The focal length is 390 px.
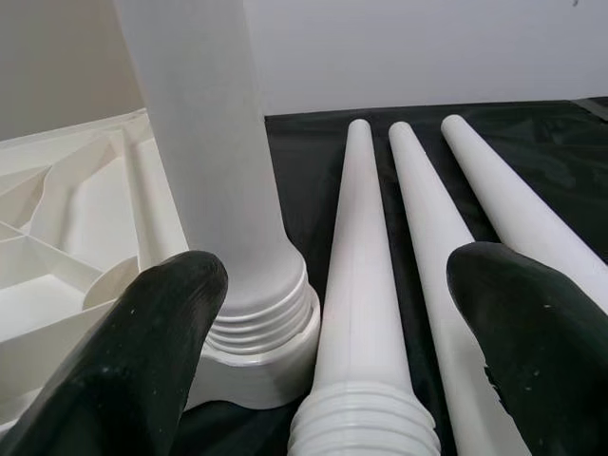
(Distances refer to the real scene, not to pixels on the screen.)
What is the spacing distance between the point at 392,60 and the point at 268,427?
17.67 inches

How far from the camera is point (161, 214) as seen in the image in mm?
271

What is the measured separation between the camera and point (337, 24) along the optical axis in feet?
1.55

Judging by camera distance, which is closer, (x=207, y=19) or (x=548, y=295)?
(x=548, y=295)

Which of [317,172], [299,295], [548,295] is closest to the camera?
[548,295]

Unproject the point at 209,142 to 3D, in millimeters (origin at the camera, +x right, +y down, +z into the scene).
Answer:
(-26, -23, 109)

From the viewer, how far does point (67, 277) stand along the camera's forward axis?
0.23m

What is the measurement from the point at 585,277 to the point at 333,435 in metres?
0.13

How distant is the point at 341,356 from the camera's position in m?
0.13

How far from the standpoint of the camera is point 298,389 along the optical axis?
15.2 cm

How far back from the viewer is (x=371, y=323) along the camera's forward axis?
14.5 centimetres

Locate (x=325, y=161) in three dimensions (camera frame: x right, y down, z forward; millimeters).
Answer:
(22, -60, 381)

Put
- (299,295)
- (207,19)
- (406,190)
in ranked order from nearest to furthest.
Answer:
(207,19)
(299,295)
(406,190)

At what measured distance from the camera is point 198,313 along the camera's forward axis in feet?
0.26

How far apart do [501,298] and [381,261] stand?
0.355 ft

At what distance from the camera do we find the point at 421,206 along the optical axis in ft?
0.74

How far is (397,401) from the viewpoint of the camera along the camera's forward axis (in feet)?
0.37

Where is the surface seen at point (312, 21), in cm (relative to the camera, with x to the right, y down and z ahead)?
(1.1, -25.0, 47.9)

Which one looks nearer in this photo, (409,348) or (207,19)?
(207,19)

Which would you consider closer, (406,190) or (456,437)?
(456,437)

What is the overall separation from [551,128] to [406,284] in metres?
0.31

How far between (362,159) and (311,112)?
0.840 feet

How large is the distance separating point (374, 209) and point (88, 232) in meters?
0.20
